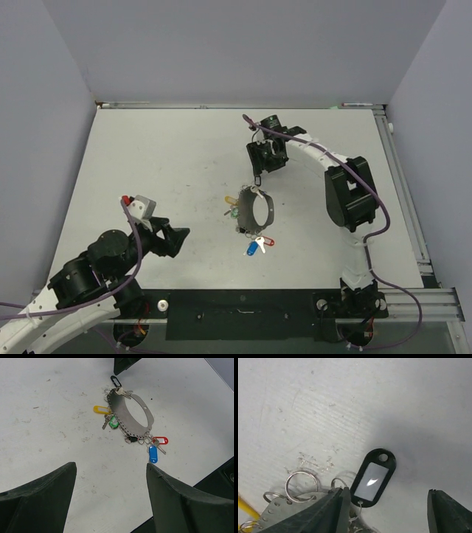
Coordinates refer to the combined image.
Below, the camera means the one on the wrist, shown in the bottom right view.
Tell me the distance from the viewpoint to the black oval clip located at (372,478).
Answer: 0.184 meters.
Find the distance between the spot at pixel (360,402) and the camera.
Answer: 0.168 meters.
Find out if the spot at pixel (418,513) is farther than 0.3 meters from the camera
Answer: No.
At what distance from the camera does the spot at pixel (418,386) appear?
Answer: 0.155 meters.
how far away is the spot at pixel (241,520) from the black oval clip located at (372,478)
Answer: 0.122 meters.
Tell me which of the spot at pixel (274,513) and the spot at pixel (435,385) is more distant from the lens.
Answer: The spot at pixel (274,513).
